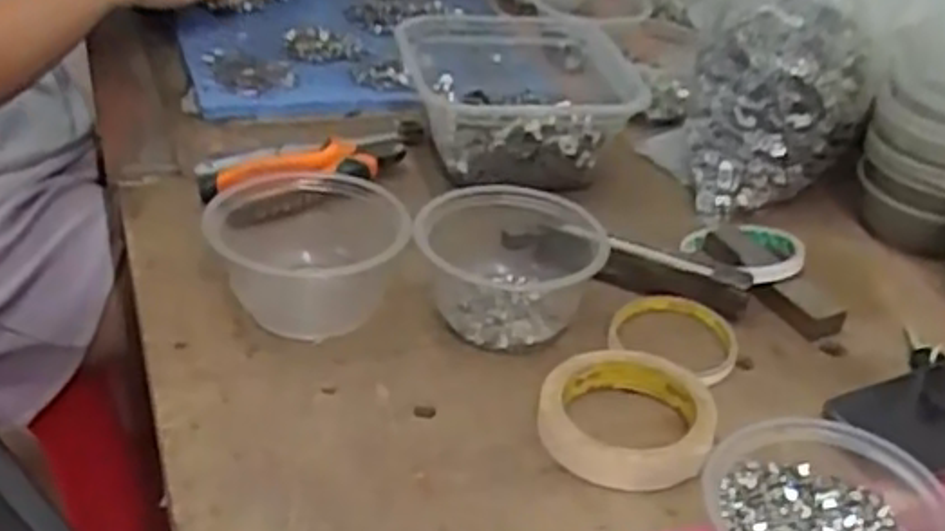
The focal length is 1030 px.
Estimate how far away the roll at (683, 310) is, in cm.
66.6
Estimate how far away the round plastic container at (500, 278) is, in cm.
65.2
